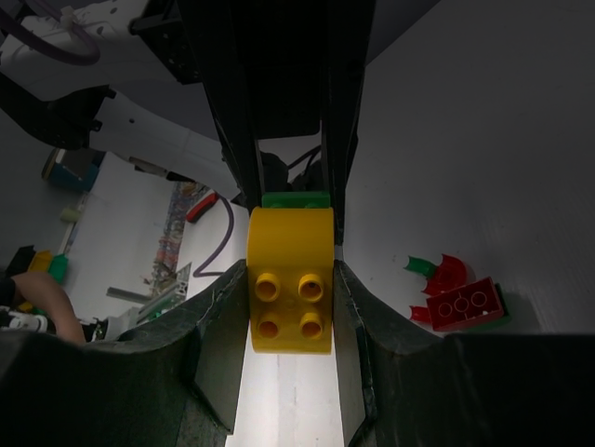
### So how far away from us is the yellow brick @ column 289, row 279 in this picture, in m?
0.132

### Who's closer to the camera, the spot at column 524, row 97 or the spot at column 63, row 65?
spot at column 63, row 65

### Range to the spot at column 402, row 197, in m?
0.478

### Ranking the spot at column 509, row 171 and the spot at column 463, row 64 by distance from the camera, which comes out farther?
spot at column 463, row 64

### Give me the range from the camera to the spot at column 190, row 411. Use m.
0.071

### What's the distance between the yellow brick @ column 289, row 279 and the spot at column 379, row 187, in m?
0.409

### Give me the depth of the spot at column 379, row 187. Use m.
0.519

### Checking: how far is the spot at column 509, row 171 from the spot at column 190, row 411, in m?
0.397

